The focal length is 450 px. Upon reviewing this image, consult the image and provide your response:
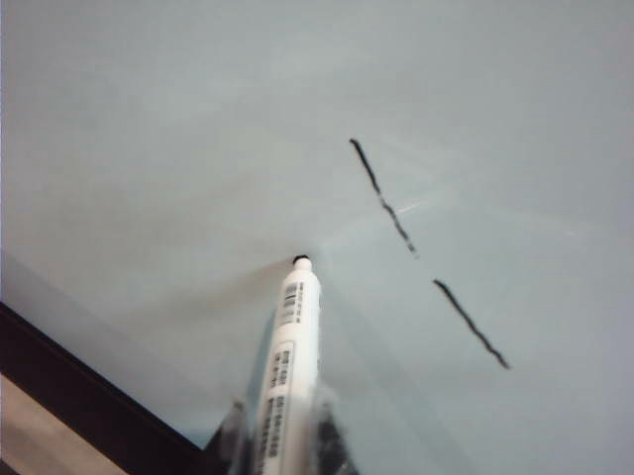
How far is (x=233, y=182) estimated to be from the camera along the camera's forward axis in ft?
0.625

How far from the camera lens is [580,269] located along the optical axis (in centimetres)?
14.3

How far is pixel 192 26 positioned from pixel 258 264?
0.327 ft

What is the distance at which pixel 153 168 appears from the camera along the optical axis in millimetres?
207

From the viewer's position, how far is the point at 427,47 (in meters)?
0.137

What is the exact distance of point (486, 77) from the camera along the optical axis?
13.3cm

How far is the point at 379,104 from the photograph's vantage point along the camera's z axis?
150 millimetres

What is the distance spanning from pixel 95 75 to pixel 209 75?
6.2 centimetres

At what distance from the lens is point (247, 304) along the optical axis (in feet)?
0.706

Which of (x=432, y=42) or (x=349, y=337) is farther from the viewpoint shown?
(x=349, y=337)

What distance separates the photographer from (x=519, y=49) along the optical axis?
5.00 inches

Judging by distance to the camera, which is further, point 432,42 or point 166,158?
point 166,158

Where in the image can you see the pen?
[289,346]

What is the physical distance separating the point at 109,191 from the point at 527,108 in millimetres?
191

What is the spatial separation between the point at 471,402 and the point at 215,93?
0.158 m

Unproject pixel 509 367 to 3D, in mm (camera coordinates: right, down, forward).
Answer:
(68, 48, 165)

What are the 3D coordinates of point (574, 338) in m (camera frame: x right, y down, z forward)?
(0.084, 0.034, 0.151)

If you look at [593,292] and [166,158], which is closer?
[593,292]
